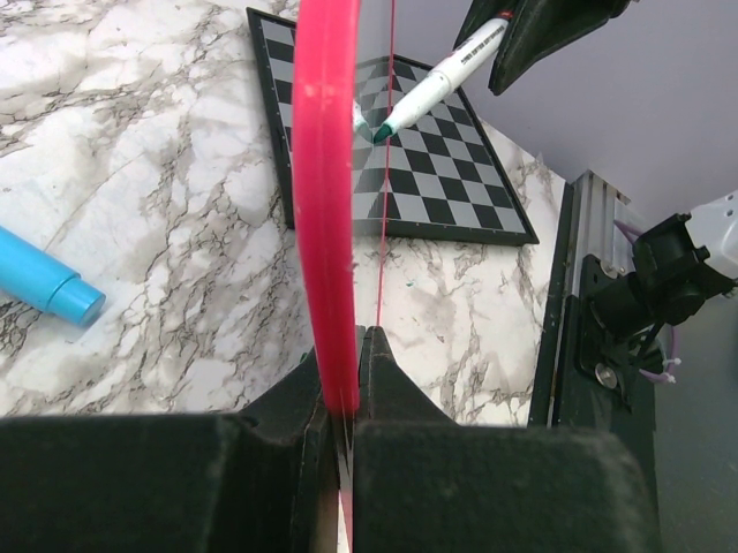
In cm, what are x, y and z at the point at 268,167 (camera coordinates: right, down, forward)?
(-10.1, -11.2, 44.0)

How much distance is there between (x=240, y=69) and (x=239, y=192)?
182 mm

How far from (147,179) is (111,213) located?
0.046 metres

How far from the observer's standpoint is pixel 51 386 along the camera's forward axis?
0.268 meters

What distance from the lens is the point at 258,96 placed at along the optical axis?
0.489m

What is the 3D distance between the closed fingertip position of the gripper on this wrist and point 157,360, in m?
0.210

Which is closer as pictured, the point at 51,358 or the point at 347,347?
the point at 347,347

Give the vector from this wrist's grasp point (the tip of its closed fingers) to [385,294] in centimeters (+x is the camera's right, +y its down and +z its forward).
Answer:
(1.9, -0.7, 27.4)

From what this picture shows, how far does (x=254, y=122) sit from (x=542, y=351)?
0.386m

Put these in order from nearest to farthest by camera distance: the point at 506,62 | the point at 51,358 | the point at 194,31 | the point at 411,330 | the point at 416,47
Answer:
the point at 506,62 < the point at 51,358 < the point at 411,330 < the point at 194,31 < the point at 416,47

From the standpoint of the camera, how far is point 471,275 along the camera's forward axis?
491 millimetres

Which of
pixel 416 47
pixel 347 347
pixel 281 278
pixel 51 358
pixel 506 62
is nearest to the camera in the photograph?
pixel 347 347

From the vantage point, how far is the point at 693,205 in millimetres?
725

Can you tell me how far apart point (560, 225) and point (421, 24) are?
14.61 inches

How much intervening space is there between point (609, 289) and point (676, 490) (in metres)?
0.219

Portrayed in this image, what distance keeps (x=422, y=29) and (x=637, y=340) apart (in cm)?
54.2

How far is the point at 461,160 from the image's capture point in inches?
22.21

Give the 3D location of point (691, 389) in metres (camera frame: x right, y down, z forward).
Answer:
(0.401, 0.136, 0.560)

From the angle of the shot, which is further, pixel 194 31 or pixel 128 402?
pixel 194 31

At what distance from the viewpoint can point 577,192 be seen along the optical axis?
72.4cm

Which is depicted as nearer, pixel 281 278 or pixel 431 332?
pixel 281 278

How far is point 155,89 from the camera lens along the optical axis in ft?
1.404

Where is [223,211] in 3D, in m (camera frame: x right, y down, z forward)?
(-0.129, -0.061, 0.389)

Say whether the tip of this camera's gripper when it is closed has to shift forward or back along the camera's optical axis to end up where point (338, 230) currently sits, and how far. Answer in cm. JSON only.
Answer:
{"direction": "back", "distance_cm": 8.9}

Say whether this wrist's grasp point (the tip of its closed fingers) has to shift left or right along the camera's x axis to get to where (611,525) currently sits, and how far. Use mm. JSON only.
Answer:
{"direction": "right", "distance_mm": 22}

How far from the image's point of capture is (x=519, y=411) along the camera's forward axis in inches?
16.63

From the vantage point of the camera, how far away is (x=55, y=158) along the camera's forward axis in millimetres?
346
